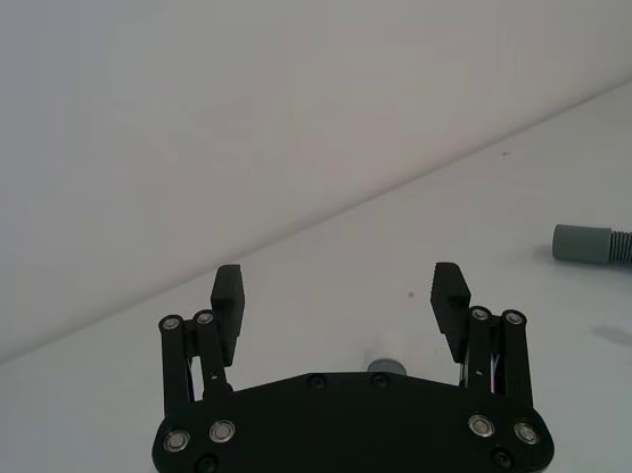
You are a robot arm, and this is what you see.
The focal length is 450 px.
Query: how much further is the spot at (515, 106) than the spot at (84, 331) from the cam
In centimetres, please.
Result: 17.8
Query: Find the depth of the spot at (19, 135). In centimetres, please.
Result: 34.4
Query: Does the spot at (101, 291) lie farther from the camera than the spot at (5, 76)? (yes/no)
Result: Yes
